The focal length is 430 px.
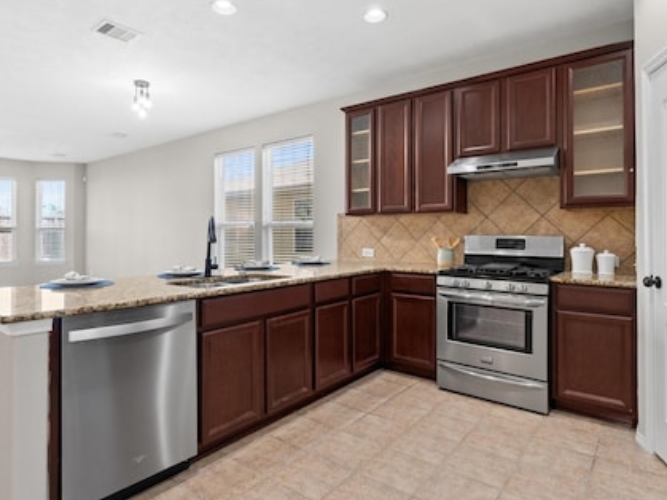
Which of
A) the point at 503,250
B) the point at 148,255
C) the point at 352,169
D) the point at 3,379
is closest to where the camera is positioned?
the point at 3,379

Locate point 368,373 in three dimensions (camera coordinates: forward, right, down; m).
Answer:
(3.71, 0.29, 1.04)

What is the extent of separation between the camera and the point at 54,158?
27.1 feet

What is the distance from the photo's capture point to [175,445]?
2138 mm

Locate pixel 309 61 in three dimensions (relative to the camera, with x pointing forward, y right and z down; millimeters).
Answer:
(3842, -218, -1710)

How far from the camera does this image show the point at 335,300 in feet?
10.7

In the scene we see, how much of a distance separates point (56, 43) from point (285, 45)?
183 cm

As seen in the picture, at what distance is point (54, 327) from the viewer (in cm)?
169

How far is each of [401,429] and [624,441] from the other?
1265mm

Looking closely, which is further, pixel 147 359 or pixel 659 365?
pixel 659 365

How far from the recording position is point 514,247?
11.8 ft

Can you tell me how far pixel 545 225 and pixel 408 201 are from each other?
112 cm

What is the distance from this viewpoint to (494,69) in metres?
3.77

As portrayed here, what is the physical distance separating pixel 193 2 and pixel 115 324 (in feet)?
7.18

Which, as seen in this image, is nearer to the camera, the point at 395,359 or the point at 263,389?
the point at 263,389

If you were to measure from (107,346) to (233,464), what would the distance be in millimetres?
961

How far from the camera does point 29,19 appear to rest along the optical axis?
2.94 metres

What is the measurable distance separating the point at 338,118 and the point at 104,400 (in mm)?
3828

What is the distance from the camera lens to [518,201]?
365cm

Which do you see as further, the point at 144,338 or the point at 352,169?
the point at 352,169

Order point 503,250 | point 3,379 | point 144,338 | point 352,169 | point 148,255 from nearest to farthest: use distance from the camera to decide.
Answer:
point 3,379 < point 144,338 < point 503,250 < point 352,169 < point 148,255

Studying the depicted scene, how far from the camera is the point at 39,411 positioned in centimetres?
165

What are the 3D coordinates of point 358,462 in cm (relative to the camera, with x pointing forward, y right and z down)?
(233, 13, 113)
